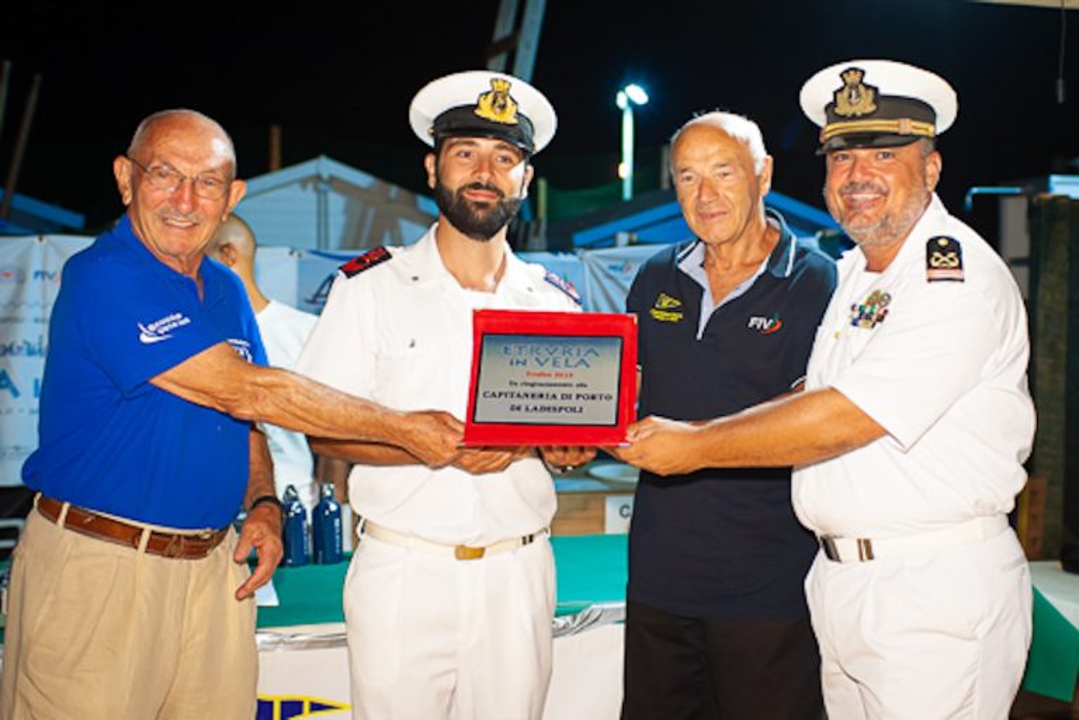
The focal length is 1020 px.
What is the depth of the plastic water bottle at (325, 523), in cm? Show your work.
Opposite edges: (325, 482), (328, 564)
Physical size ~ 36.1 cm
Size in pixels = sqrt((328 - 325)**2 + (564 - 482)**2) = 82 px
Distance from the camera = focal length * physical size / size in pixels = 1020 * 36.1 / 82 = 449.0 cm
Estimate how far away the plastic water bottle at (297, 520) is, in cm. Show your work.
Opposite edges: (293, 485), (297, 566)
Physical size ~ 35.8 cm
Size in pixels = sqrt((297 - 293)**2 + (566 - 485)**2) = 81 px
Distance from the camera = focal length * physical size / size in pixels = 1020 * 35.8 / 81 = 450.8 cm
